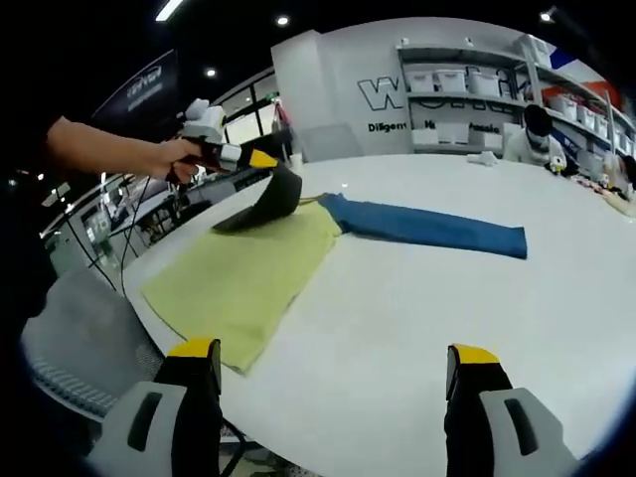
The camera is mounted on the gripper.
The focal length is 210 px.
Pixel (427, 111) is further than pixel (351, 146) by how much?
54.0 centimetres

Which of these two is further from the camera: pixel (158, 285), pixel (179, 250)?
pixel (179, 250)

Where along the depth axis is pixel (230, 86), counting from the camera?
286.6 centimetres

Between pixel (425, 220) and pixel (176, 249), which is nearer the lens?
pixel (425, 220)

